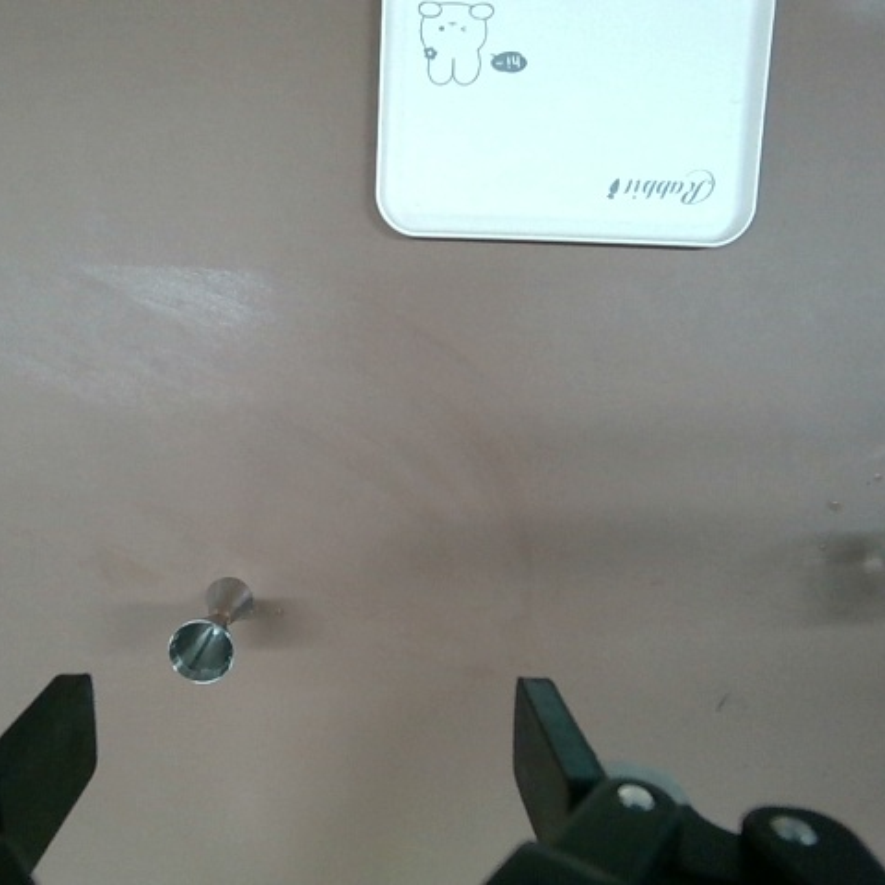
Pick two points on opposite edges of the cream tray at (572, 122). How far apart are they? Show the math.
Physical span ≈ 31.1 cm
Edges: (378, 112), (763, 125)
Apparent span = √((763 - 378)² + (125 - 112)²) = 385 px
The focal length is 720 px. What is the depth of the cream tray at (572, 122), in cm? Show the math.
Depth = focal length × physical span / apparent span = 720 × 31.1 / 385 = 58.2 cm
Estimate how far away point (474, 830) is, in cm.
65.2
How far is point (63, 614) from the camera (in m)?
0.625
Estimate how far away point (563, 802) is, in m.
0.118
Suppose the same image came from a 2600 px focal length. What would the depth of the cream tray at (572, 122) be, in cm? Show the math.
Depth = focal length × physical span / apparent span = 2600 × 31.1 / 385 = 210.0 cm
